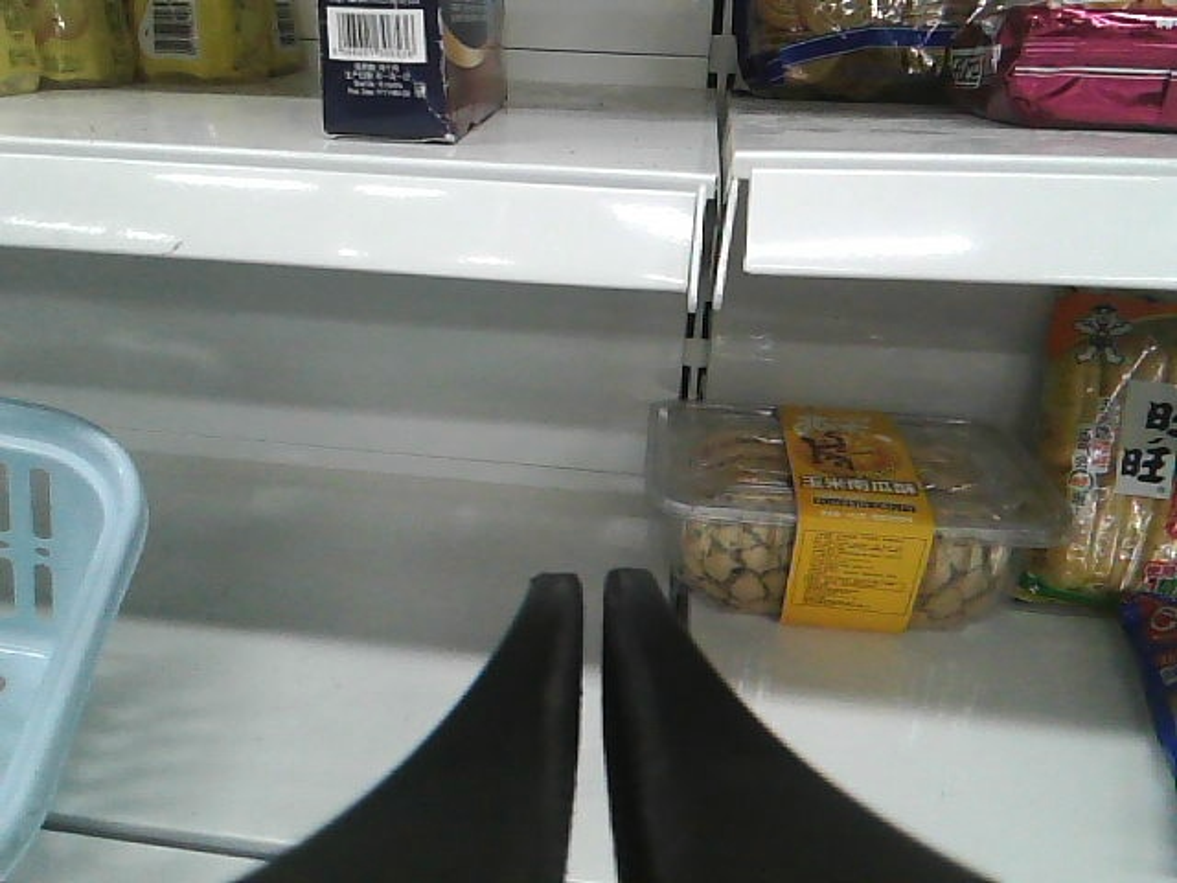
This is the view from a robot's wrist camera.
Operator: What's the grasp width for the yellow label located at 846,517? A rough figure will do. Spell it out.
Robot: seventy-one millimetres
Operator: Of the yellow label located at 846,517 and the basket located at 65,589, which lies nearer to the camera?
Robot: the basket
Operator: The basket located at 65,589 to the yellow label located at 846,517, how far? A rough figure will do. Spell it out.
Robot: three hundred seventy-five millimetres
